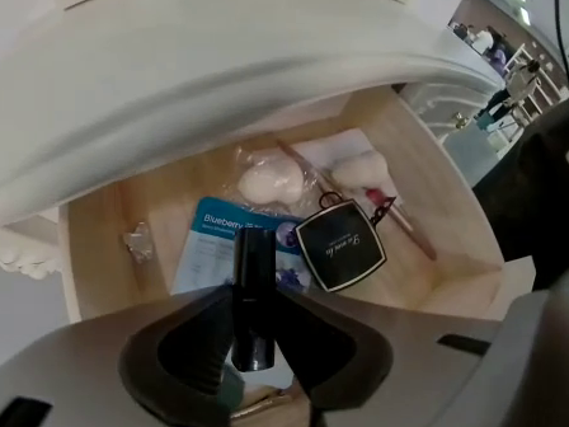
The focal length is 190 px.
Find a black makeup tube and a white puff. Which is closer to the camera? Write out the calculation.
Black makeup tube: pixel (253, 294), depth ≈ 9.9 cm
White puff: pixel (267, 179), depth ≈ 16.6 cm
Depths: 9.9 < 16.6
Closer: black makeup tube
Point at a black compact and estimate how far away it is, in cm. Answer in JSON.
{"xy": [341, 244], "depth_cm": 14.0}
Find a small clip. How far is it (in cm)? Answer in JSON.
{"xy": [137, 242], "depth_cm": 16.2}
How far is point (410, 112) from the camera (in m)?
0.16
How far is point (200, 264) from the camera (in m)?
0.16
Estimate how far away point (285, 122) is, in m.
0.21
